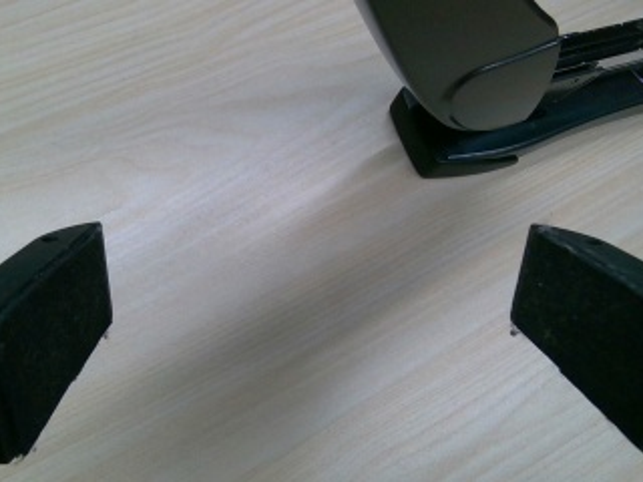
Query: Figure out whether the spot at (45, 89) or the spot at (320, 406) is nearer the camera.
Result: the spot at (320, 406)
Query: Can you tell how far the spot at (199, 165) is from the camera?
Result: 201 mm
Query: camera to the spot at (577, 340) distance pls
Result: 86 mm
